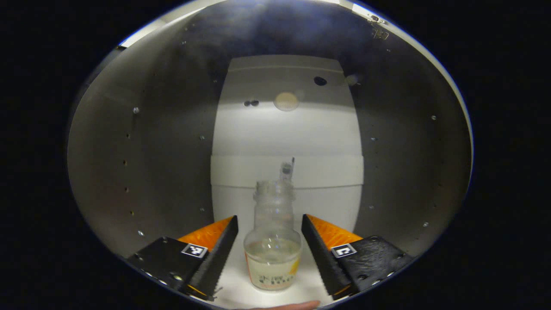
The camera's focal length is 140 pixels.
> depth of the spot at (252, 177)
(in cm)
28.8
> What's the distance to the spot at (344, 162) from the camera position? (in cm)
28.8
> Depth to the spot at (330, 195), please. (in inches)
11.2
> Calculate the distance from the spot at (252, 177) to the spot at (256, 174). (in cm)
1.1
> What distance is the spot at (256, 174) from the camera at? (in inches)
11.3
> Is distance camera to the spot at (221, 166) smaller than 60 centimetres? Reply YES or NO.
YES
